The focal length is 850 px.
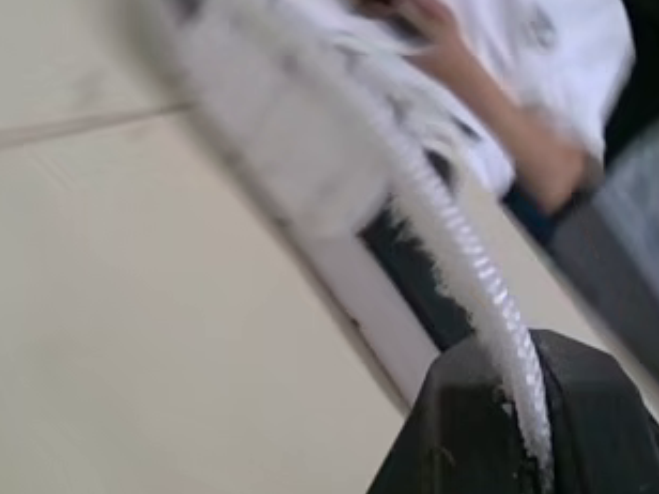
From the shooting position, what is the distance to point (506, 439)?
0.07m

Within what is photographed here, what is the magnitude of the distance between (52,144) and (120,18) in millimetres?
101

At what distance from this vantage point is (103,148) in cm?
27.7

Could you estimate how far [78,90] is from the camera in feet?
0.94

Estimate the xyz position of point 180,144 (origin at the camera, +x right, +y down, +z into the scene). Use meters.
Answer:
(-0.052, -0.036, 0.314)

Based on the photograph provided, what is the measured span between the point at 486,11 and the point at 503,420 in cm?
103.1

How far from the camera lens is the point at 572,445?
6.5 centimetres

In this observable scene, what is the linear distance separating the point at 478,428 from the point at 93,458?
0.14 m

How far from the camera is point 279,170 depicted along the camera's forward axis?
1.074 feet

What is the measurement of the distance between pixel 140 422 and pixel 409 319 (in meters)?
0.14

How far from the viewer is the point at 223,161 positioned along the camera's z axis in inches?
12.94

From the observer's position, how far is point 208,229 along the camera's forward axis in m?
0.29

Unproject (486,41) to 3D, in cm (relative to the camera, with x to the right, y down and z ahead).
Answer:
(19.5, -25.2, 103.3)

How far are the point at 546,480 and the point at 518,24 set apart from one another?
41.26 inches

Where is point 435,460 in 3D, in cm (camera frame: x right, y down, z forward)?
(0.9, 1.7, 6.6)

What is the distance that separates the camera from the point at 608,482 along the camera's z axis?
0.06 m

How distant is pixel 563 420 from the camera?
68 mm

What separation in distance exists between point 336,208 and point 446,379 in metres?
0.25
